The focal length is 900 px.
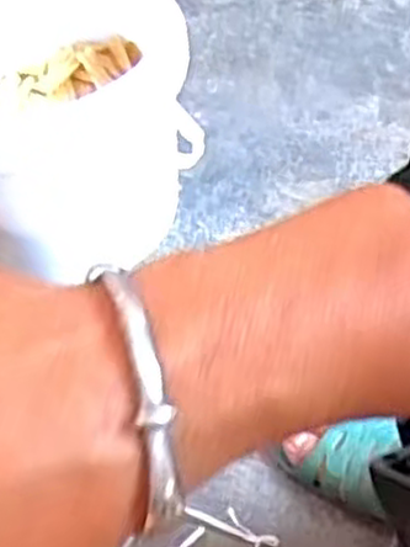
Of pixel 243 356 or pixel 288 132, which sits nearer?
pixel 243 356

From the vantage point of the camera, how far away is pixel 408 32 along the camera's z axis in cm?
105.1

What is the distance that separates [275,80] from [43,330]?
84.1 cm

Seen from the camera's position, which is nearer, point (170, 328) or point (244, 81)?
point (170, 328)

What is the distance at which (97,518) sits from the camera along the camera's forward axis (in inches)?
7.73

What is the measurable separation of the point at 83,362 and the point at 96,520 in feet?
0.104

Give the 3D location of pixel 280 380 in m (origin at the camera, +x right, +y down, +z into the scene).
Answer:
(0.016, 0.022, 0.200)

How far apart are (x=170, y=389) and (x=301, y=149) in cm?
76.1

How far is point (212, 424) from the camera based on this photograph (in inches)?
7.77

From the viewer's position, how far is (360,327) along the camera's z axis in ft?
0.670

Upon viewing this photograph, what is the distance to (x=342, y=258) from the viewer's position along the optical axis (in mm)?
210

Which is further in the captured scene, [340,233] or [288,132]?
[288,132]

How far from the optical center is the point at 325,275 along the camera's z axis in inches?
8.22

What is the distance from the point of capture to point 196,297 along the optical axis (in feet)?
0.680

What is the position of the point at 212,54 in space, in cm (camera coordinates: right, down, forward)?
(0.9, -25.4, 103.4)

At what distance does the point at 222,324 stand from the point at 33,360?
0.135 feet

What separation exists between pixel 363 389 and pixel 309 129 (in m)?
0.774

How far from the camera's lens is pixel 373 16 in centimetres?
107.1

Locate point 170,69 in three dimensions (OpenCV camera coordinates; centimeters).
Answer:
(-3.2, -18.6, 81.4)

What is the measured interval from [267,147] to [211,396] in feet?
2.496

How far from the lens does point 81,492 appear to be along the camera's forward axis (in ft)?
0.633
